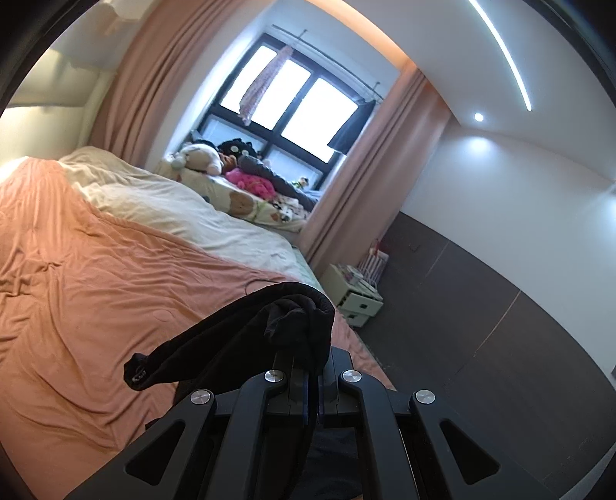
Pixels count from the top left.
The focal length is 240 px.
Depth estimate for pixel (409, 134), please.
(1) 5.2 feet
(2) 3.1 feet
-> (1)
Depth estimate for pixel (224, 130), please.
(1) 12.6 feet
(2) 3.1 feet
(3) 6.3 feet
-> (3)
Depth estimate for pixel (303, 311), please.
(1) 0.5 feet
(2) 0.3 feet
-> (2)
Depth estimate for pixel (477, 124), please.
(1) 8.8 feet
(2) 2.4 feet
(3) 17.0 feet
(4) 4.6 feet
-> (4)
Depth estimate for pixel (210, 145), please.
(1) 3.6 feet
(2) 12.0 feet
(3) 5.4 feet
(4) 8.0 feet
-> (3)
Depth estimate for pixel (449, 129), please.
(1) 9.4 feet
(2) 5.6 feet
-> (2)
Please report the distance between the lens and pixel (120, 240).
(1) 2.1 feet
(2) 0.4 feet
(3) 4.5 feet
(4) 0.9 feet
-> (1)
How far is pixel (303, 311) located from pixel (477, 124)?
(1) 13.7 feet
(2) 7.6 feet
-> (2)
